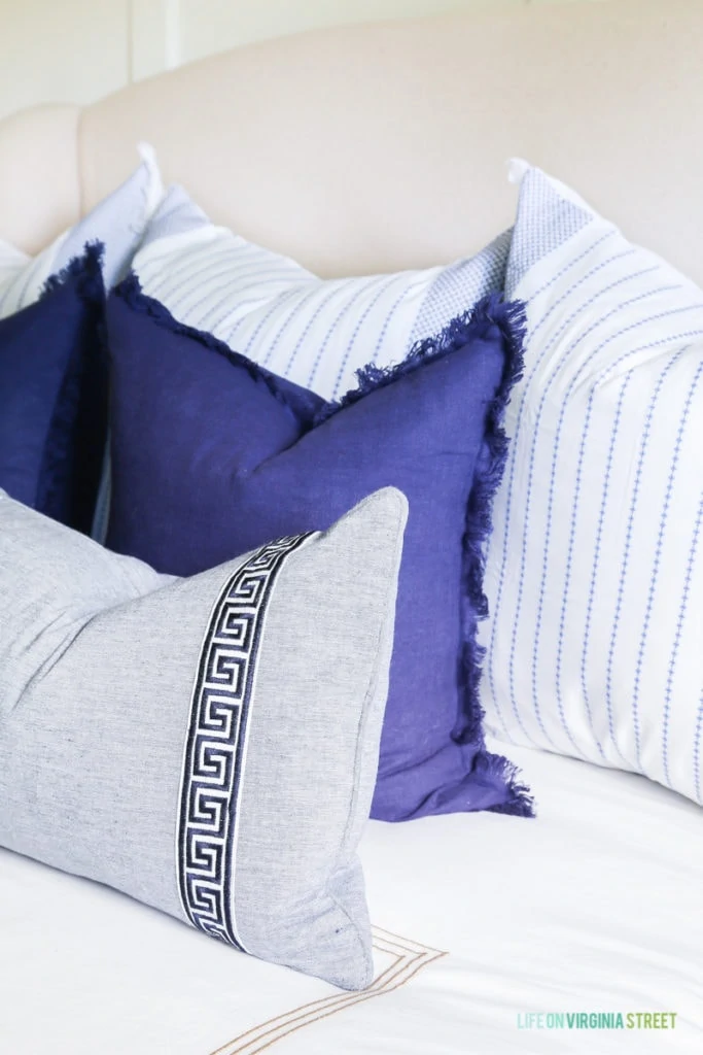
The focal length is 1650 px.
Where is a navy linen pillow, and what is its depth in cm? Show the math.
Position in the image: (306, 475)
Edges: (133, 276), (529, 812)
Size in the image = √((529 - 133)² + (812 - 276)²) = 666 px
Real size ≈ 61.2 cm
Depth = focal length × real size / size in the image = 1650 × 61.2 / 666 = 151.6 cm
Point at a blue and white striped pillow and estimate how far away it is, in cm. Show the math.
Position in the image: (302, 301)
Edges: (134, 269), (500, 288)
Size in the image = √((500 - 134)² + (288 - 269)²) = 366 px
Real size ≈ 38.5 cm
Depth = focal length × real size / size in the image = 1650 × 38.5 / 366 = 173.6 cm
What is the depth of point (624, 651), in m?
1.518
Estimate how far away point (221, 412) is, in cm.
154.3
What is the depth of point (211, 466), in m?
1.511
